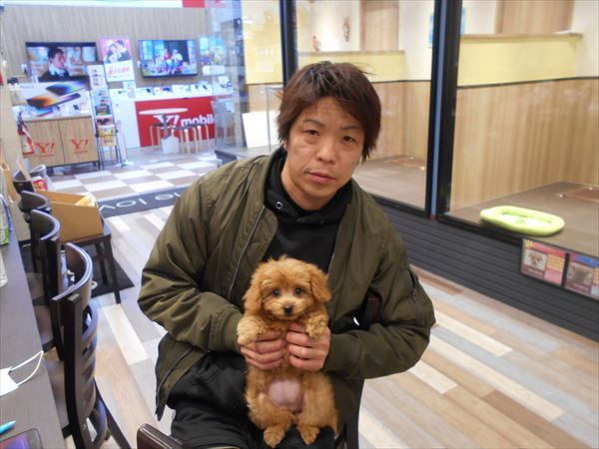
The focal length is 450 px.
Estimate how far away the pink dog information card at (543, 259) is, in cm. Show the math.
Edge pixels: (521, 255), (565, 268)
Physical span ≈ 23.0 cm
Span in pixels = sqrt((565 - 521)^2 + (268 - 255)^2) = 46 px
Distance from the camera = focal length * physical span / span in pixels = 450 * 23.0 / 46 = 225.0 cm
